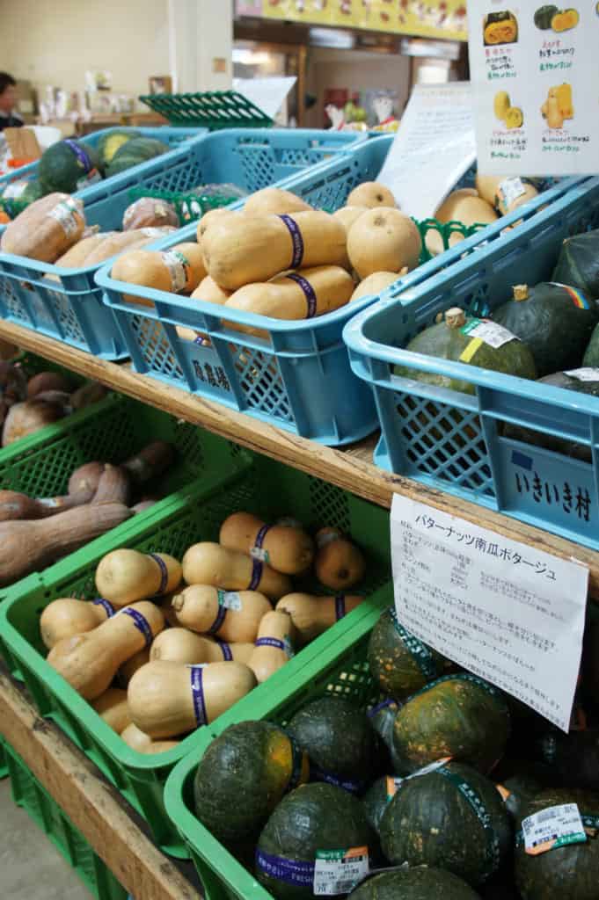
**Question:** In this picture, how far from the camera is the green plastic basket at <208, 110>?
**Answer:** 2.89 metres, roughly.

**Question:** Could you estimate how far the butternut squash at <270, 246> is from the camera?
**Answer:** About 1.65 metres from the camera.

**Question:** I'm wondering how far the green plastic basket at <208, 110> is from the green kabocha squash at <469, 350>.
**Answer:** approx 1.81 metres

